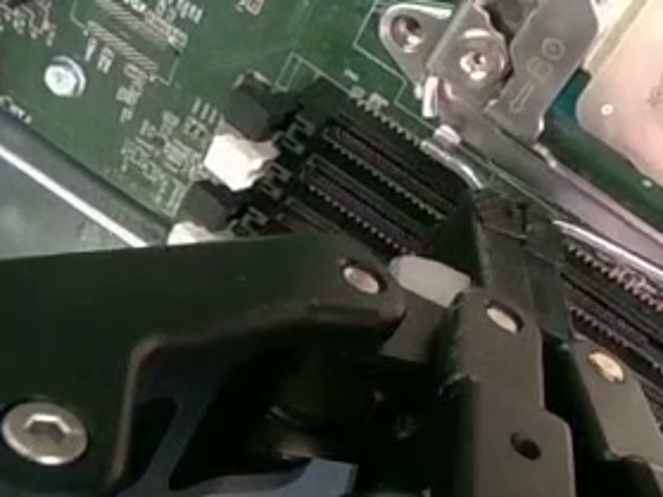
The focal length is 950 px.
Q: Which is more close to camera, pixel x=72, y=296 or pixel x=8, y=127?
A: Pixel x=72, y=296 is closer.
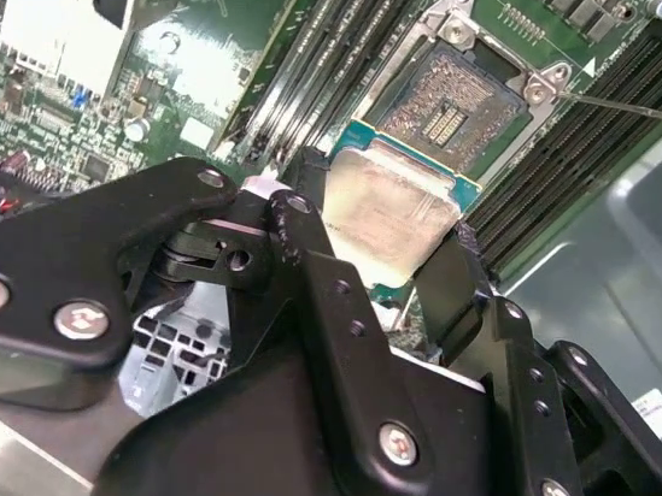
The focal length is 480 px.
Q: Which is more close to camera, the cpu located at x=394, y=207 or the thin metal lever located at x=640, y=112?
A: The cpu is closer.
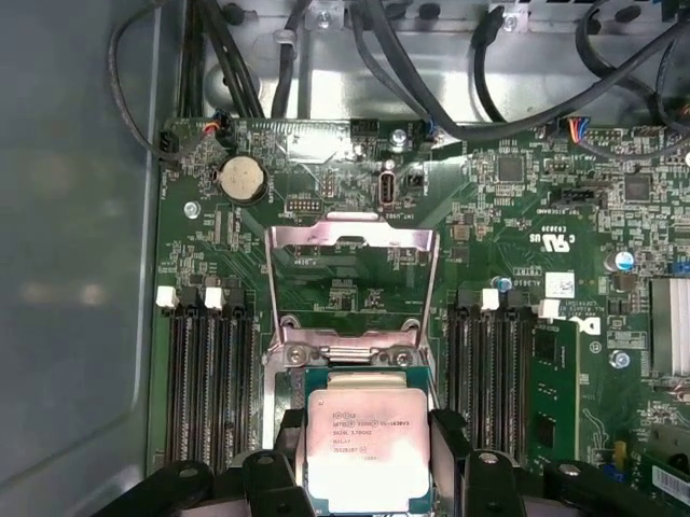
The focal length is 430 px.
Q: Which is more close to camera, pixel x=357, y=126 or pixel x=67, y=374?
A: Pixel x=67, y=374 is closer.
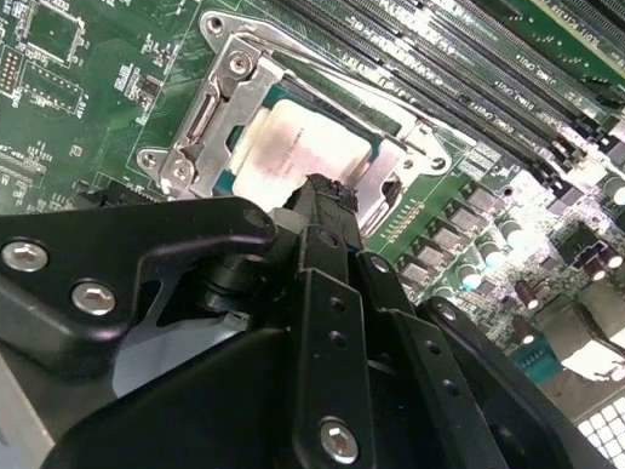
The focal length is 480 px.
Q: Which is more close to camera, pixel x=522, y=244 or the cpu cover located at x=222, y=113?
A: The cpu cover located at x=222, y=113 is closer.
